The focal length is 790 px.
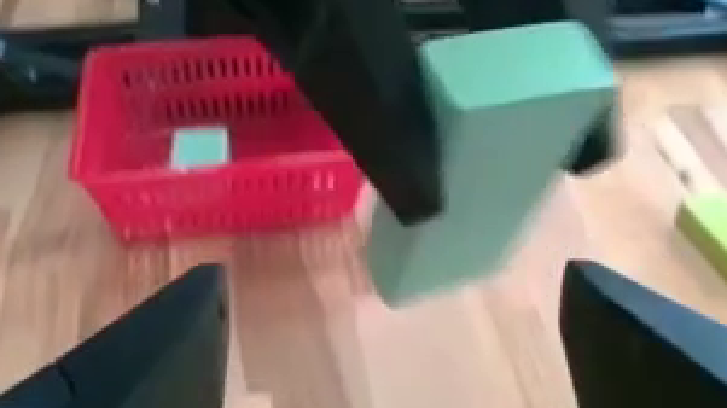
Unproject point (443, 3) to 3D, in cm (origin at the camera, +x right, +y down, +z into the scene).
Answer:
(5.8, -14.6, 57.0)

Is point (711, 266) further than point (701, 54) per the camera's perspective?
No

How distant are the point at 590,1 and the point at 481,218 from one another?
0.044m

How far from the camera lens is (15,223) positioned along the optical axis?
424 mm

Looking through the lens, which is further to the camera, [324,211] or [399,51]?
[324,211]

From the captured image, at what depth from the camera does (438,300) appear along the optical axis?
39.6 centimetres

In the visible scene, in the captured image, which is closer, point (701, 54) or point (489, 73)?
point (489, 73)

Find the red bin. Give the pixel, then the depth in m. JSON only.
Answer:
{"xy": [218, 141], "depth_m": 0.429}

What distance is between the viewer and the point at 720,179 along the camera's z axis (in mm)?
468

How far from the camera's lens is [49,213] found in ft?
1.409

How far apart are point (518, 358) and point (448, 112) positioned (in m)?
0.269

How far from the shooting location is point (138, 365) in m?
0.075

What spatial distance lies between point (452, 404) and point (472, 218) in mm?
226

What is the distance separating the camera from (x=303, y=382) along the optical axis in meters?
0.360

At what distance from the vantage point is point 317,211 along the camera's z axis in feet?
1.384

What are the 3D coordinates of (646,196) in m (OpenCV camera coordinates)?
(0.161, -0.005, 0.455)

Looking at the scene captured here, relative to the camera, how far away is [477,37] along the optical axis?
13.0cm

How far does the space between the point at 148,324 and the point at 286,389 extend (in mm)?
281
